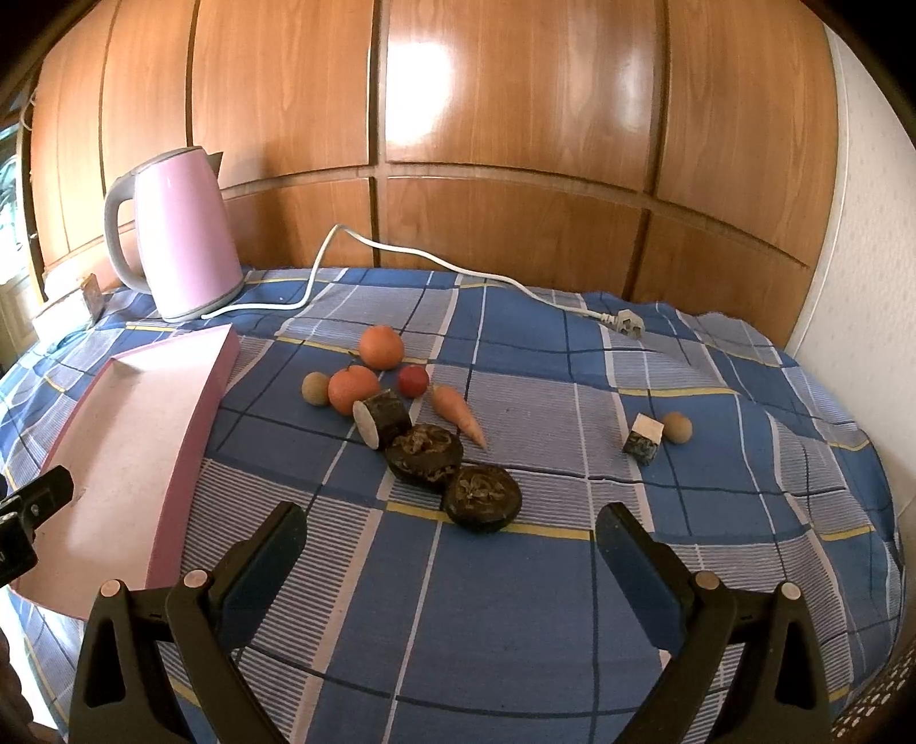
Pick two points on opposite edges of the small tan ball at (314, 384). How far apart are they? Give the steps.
Physical span ≈ 2.7 cm
Edges: (314, 406), (315, 371)
Apparent span = sqrt((315 - 314)^2 + (406 - 371)^2) = 35 px
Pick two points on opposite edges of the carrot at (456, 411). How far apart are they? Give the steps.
Physical span ≈ 6.1 cm
Edges: (431, 386), (487, 441)
Apparent span = sqrt((487 - 431)^2 + (441 - 386)^2) = 78 px
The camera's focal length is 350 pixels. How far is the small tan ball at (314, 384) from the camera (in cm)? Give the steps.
Distance = focal length * physical span / apparent span = 350 * 2.7 / 35 = 27.0 cm
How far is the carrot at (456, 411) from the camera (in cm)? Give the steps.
Distance = focal length * physical span / apparent span = 350 * 6.1 / 78 = 27.4 cm
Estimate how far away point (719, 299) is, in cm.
43.7
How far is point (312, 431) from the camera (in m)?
0.250
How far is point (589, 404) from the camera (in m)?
0.288
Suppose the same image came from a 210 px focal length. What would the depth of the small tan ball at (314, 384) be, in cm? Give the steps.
Distance = focal length * physical span / apparent span = 210 * 2.7 / 35 = 16.2 cm
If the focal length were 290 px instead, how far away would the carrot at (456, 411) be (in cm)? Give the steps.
Distance = focal length * physical span / apparent span = 290 * 6.1 / 78 = 22.7 cm
